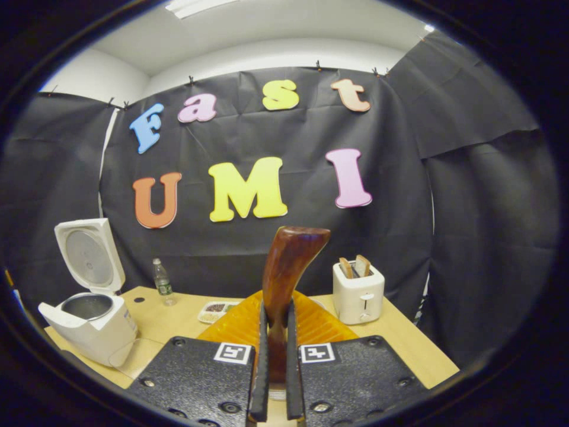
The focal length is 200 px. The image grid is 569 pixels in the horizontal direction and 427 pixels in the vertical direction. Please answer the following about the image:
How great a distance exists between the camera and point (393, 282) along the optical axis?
78.2cm

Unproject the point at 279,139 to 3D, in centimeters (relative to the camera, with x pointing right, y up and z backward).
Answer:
(-2.1, 40.3, -84.8)

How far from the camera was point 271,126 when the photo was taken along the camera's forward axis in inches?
33.62

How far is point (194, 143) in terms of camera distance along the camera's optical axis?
84.8cm

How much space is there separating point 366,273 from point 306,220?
1.232 ft

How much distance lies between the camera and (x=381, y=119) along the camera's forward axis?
2.598ft

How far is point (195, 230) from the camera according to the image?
80.7 centimetres

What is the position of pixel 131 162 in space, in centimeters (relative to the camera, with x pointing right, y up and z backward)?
(-84.4, 32.7, -76.4)

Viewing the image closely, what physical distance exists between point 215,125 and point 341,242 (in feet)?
2.96

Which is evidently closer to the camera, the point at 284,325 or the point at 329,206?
the point at 284,325

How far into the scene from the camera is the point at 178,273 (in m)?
0.78

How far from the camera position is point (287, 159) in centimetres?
83.4

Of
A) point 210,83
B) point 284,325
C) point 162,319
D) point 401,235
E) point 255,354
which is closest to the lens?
point 255,354

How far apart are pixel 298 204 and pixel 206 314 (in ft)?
2.01

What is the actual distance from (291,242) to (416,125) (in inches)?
43.09

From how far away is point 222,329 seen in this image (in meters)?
0.08

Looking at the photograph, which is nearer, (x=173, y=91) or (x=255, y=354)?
(x=255, y=354)

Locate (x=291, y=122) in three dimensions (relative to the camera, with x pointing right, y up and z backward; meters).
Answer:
(0.042, 0.514, -0.850)

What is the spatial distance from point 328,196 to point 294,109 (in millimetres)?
550

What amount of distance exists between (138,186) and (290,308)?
3.415ft

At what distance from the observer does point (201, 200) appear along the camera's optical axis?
2.698 ft

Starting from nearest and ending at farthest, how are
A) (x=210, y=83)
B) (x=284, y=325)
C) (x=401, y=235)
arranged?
1. (x=284, y=325)
2. (x=401, y=235)
3. (x=210, y=83)
